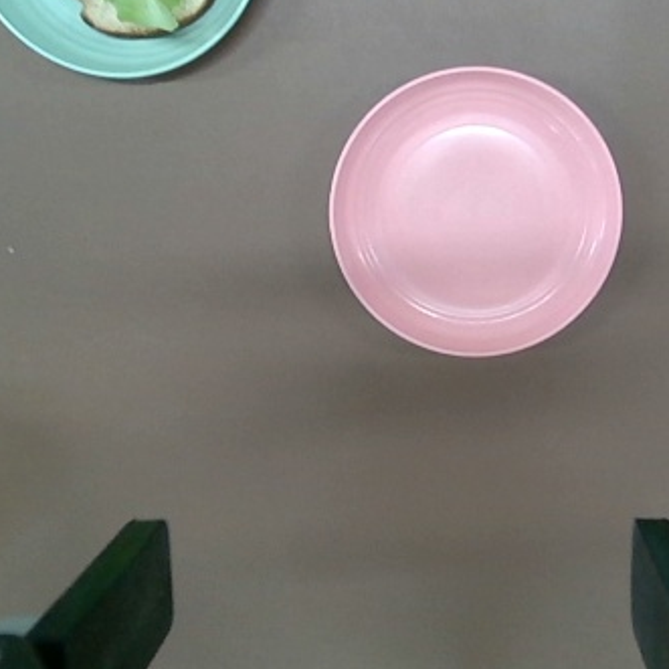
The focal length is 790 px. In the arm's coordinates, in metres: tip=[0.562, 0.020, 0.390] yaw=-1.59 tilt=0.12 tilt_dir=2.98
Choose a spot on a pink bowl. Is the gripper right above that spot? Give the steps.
Pink bowl: pixel (475, 193)
Going straight down, the gripper lands at: (447, 216)
Error right in the image: about 0.020 m
Error up in the image: about 0.016 m
Image right, in the arm's axes = (cos(yaw), sin(yaw)) = (cos(-1.59), sin(-1.59)) = (-0.019, -1.000)
Image up, in the arm's axes = (-sin(yaw), cos(yaw)) = (1.000, -0.019)
Move = error right * image right + error up * image up = 0.020 * (-0.019, -1.000) + 0.016 * (1.000, -0.019) = (0.016, -0.020) m
Target = tip + move = (0.562, 0.020) + (0.016, -0.020) = (0.578, 0.000) m
Length of the move = sqrt(0.016^2 + (-0.020)^2) = 0.026 m
Lined up (within 0.02 m)? 0.026 >= 0.02, so no
